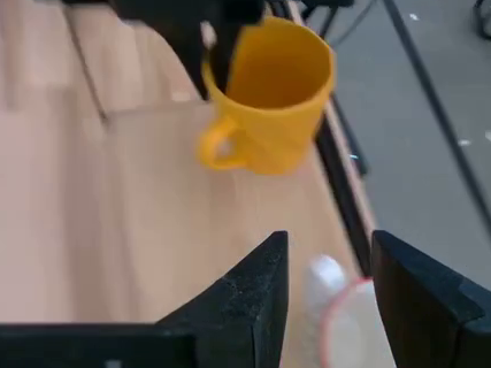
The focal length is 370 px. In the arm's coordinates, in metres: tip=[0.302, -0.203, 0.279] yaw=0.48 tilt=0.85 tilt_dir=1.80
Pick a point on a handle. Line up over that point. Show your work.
Handle: pixel (223, 128)
Going straight down, the gripper lands at: (231, 324)
Gap right in the image ≈ -0.032 m
Gap up in the image ≈ 0.107 m
Image right, in the arm's axes = (cos(yaw), sin(yaw)) = (cos(0.48), sin(0.48)) = (0.887, 0.462)
Image up, in the arm's axes = (-sin(yaw), cos(yaw)) = (-0.462, 0.887)
Move = gap right × image right + gap up × image up = -0.032 × (0.887, 0.462) + 0.107 × (-0.462, 0.887) = (-0.078, 0.080) m
Target = tip + move = (0.302, -0.203) + (-0.078, 0.080) = (0.224, -0.123) m
Distance to move = √((-0.078)² + 0.080²) = 0.112 m
Lined up to begin with (within 0.02 m)? 0.112 ≥ 0.02, so no
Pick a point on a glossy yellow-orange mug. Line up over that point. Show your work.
Glossy yellow-orange mug: pixel (256, 137)
Going straight down, the gripper lands at: (231, 324)
Gap right in the image ≈ -0.009 m (measured parallel to the ground, though from here the point appears right of the landing spot)
Gap up in the image ≈ 0.106 m
Image right, in the arm's axes = (cos(yaw), sin(yaw)) = (cos(0.48), sin(0.48)) = (0.887, 0.462)
Image up, in the arm's axes = (-sin(yaw), cos(yaw)) = (-0.462, 0.887)
Move = gap right × image right + gap up × image up = -0.009 × (0.887, 0.462) + 0.106 × (-0.462, 0.887) = (-0.057, 0.090) m
Target = tip + move = (0.302, -0.203) + (-0.057, 0.090) = (0.245, -0.113) m
Distance to move = √((-0.057)² + 0.090²) = 0.107 m
Lined up to begin with (within 0.02 m)? 0.107 ≥ 0.02, so no
